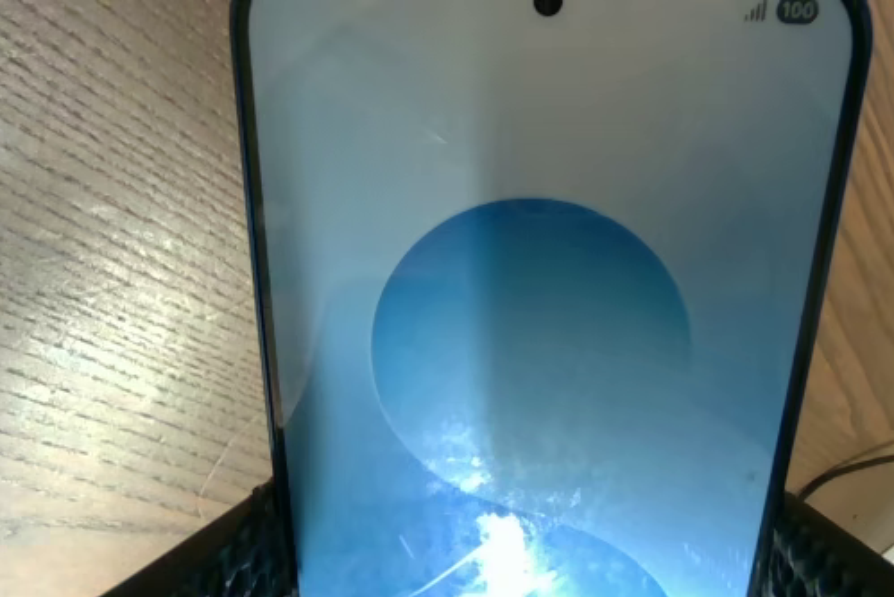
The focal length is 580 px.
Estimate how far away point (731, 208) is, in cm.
7.4
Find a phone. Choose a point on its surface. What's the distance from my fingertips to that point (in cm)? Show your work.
Where the fingertips would meet: pixel (521, 529), depth ~ 9.5 cm
Phone: pixel (545, 169), depth ~ 7.3 cm
Forward = object depth - fingertip depth = 7.3 - 9.5 = -2.2 cm
Right of the fingertips ~ 0.3 cm
Down from the fingertips ~ -5.3 cm
Straight-line distance = sqrt(forward**2 + right**2 + down**2) = sqrt((-2.2)**2 + 0.3**2 + (-5.3)**2) = 5.7 cm
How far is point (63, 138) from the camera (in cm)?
13.4
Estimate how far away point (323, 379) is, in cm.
8.2
